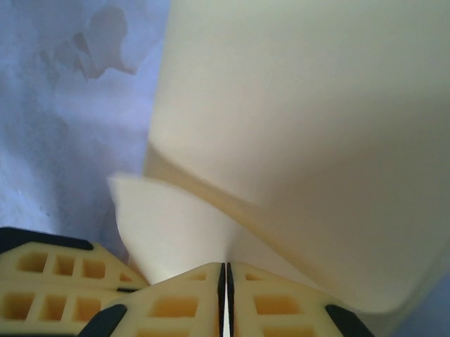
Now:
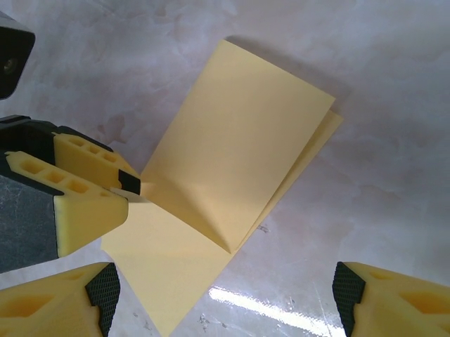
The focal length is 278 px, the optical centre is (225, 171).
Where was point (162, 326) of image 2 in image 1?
out of view
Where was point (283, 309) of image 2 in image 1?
out of view
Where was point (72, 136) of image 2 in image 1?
moved
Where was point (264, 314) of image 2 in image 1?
out of view
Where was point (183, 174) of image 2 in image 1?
[292, 159]
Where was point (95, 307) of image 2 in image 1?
on the gripper
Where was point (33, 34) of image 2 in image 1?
moved
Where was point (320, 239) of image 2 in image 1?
out of view
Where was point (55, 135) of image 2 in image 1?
moved
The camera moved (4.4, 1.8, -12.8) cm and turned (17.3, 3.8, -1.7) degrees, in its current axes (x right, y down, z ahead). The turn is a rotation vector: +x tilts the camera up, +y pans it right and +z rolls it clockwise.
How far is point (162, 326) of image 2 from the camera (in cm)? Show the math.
Same point in image 1: out of view, so can't triangulate
Depth ≈ 20.5 cm
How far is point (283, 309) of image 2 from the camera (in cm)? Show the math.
Same point in image 1: out of view, so can't triangulate
Depth ≈ 15.9 cm
